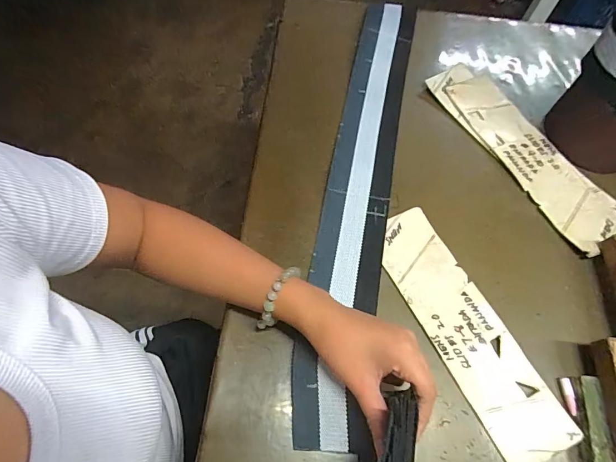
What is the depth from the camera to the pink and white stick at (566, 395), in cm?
36.4
